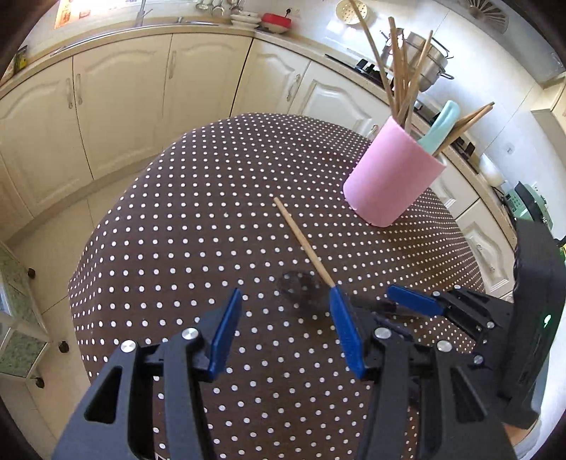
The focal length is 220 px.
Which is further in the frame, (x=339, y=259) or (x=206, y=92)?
(x=206, y=92)

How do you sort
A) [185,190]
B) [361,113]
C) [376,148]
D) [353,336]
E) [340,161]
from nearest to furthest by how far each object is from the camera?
1. [353,336]
2. [185,190]
3. [376,148]
4. [340,161]
5. [361,113]

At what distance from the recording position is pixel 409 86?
6.65 inches

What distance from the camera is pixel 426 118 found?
0.712 metres

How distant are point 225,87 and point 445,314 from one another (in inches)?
50.11

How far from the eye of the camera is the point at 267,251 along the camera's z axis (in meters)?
0.175

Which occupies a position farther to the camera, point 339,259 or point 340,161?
point 340,161

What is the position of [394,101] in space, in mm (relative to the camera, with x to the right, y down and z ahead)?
(123, -151, 186)

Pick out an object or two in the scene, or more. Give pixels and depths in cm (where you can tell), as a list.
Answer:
- pink utensil cup (393, 176): 19.5 cm
- round polka-dot table (198, 197): 18.0 cm
- steel pot (425, 70)
- wooden chopstick (304, 242): 19.3 cm
- green appliance (524, 205)
- dark spoon (301, 287): 16.8 cm

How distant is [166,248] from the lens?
14.5 centimetres

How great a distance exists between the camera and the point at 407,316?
0.618ft

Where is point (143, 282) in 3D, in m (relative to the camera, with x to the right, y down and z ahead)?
(-0.097, 0.032, 0.125)

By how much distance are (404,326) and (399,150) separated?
17.3cm

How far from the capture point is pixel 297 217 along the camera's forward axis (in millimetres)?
207

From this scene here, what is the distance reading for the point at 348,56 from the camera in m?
0.854

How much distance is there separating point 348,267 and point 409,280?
89 millimetres

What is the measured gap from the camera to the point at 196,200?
0.177m

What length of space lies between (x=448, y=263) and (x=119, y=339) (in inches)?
15.79
